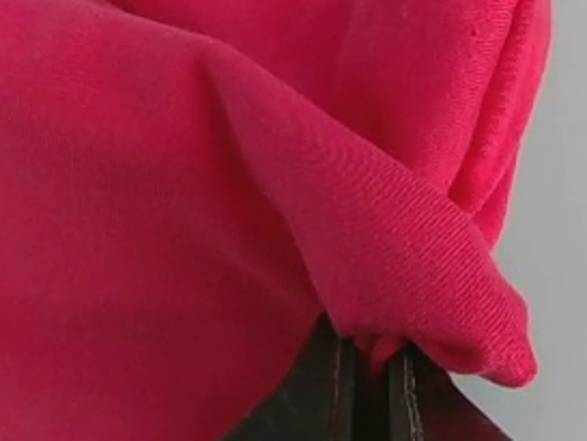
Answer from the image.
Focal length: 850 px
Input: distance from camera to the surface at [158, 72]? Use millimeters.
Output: The surface at [158, 72] appears at a camera distance of 144 mm.
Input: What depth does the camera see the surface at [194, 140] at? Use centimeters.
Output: Relative to the camera, the surface at [194, 140] sits at a depth of 14.0 cm.
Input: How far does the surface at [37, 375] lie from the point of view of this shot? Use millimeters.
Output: The camera is separated from the surface at [37, 375] by 157 mm.
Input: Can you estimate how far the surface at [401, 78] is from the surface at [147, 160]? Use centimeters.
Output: Taking depth into account, the surface at [147, 160] and the surface at [401, 78] are 4.5 cm apart.
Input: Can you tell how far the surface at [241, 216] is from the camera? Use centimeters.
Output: Looking through the camera, the surface at [241, 216] is about 14.0 cm away.
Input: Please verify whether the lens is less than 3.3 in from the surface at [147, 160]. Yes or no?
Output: No.
